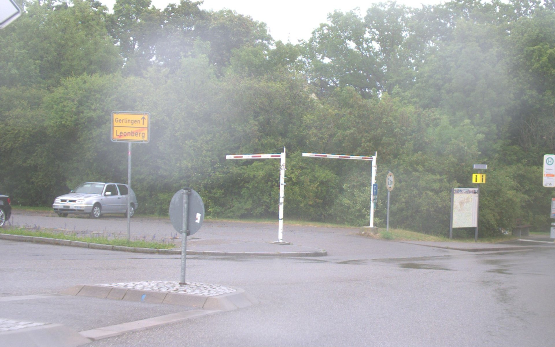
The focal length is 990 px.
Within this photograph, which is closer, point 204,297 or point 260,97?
point 204,297

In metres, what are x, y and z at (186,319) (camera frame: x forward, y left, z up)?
(9.75, 0.88, -1.47)

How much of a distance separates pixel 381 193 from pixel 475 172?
9.82 meters

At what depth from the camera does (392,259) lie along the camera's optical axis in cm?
2305

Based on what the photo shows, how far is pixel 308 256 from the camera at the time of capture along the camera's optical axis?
22.3 meters

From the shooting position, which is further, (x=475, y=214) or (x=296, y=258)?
(x=475, y=214)

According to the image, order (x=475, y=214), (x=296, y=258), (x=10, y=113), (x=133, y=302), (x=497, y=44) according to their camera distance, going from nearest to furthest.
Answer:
(x=133, y=302) → (x=296, y=258) → (x=475, y=214) → (x=10, y=113) → (x=497, y=44)

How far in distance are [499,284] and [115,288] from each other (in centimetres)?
800

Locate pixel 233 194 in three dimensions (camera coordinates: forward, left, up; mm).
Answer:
(41536, 1754, -1015)

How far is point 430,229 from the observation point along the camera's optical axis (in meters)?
38.9

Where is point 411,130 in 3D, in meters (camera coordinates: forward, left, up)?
(40.12, -5.49, 1.57)

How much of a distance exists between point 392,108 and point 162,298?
3062 cm

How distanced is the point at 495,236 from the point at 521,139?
93.9ft

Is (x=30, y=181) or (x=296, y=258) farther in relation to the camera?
(x=30, y=181)

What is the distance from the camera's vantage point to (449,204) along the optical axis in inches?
1580

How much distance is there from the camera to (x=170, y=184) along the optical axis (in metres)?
42.4

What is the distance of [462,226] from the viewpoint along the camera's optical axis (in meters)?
39.2

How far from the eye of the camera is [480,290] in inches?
623

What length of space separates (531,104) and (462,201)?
79.8 ft

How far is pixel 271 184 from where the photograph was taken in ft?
133

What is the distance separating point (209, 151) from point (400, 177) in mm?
11608

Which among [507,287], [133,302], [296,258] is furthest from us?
[296,258]

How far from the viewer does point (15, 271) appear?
1414 cm
